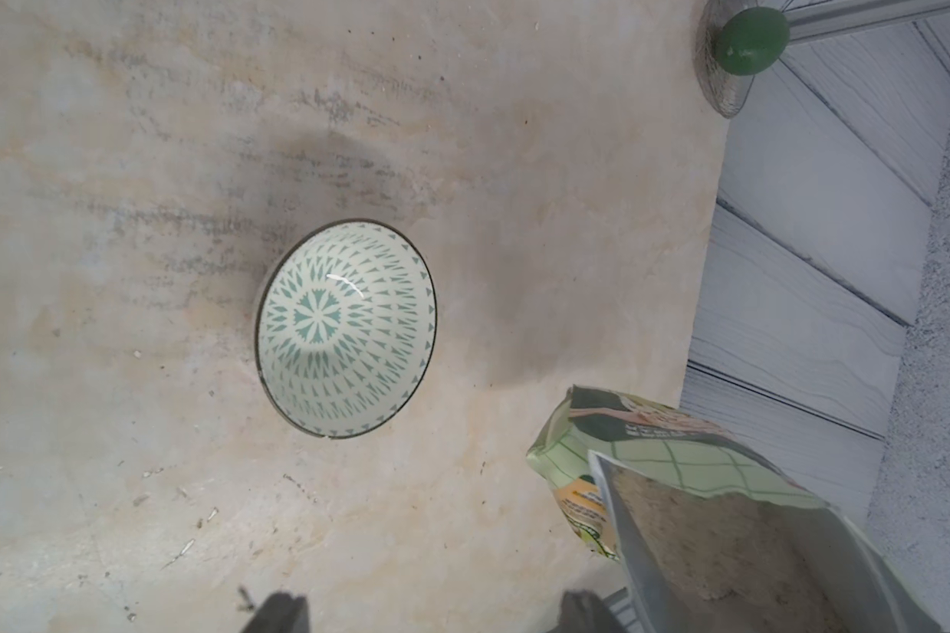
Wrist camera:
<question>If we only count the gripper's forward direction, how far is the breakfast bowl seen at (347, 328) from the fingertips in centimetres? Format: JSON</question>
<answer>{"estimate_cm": 23.4}</answer>
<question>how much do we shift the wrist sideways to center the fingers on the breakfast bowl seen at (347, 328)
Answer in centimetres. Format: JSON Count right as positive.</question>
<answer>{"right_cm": -4.5}</answer>
